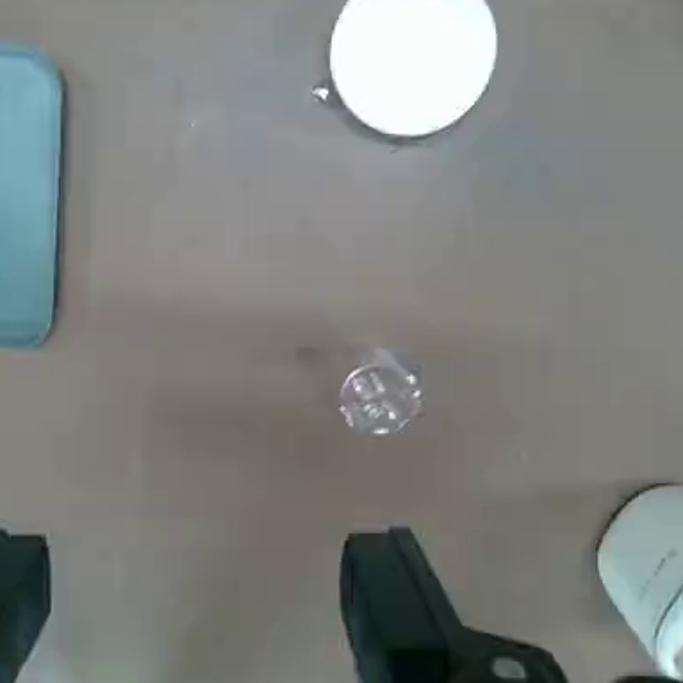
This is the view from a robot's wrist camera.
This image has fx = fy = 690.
How wide is the measuring cup, so I know how far to open the claw? Tell me briefly. -> Roughly 6.9 cm.
Which is the closer of the two, the white bowl or the tabletop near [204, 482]? Answer in a sentence. -> The white bowl is the nearer one.
